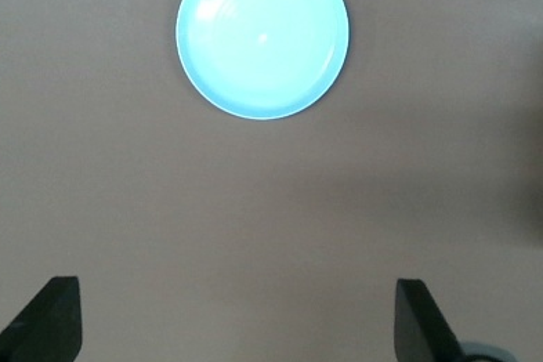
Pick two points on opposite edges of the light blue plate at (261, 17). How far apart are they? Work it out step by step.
True size ≈ 18.5 cm
Opposite edges: (177, 33), (348, 33)
Size in pixels = 348 − 177 = 171 px
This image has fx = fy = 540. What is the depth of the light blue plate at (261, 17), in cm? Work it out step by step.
Distance from the camera = focal length × true size ÷ size in pixels = 540 × 18.5 ÷ 171 = 58.4 cm
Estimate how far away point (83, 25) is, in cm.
59.5
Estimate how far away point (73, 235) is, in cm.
62.4
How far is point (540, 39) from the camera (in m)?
0.593
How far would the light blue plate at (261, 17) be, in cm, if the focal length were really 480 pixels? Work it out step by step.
Distance from the camera = focal length × true size ÷ size in pixels = 480 × 18.5 ÷ 171 = 51.9 cm
